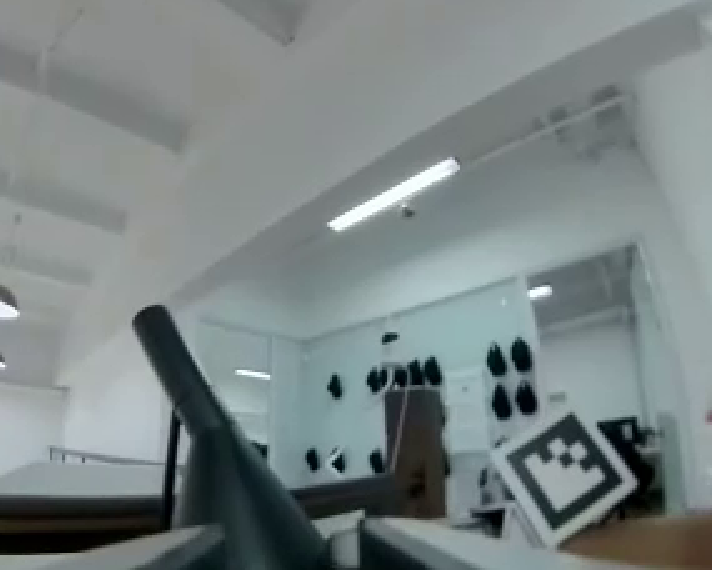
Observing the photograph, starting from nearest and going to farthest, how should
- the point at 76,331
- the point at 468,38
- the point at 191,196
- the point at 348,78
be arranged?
1. the point at 468,38
2. the point at 348,78
3. the point at 191,196
4. the point at 76,331

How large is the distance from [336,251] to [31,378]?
5.737 meters

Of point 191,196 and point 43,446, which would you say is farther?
point 43,446

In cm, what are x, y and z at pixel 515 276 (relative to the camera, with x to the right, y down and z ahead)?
(144.4, -9.7, 340.2)

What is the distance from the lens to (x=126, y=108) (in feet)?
9.561

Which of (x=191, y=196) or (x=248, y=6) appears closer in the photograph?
(x=248, y=6)

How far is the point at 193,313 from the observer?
366.4cm

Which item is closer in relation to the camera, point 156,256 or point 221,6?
point 221,6

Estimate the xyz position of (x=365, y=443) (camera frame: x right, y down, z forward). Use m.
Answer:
(0.143, 1.649, 3.735)

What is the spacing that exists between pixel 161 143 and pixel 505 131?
9.894 ft

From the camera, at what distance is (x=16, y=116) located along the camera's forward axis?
8.198 ft

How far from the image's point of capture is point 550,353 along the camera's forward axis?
4.513m

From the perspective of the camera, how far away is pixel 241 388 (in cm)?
402.3

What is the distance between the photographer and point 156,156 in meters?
3.441

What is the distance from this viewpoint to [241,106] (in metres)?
2.909

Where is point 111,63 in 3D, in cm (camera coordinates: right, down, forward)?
(-187.8, -188.8, 247.9)

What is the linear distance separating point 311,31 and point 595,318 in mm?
4258

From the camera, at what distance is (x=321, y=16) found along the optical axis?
2.419 meters

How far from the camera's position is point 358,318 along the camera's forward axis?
4174 millimetres

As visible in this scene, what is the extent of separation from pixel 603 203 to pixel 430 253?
5.414 ft

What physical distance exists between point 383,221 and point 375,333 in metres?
1.275

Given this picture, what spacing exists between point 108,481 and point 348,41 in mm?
2808

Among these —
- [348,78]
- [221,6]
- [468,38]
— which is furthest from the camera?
[221,6]
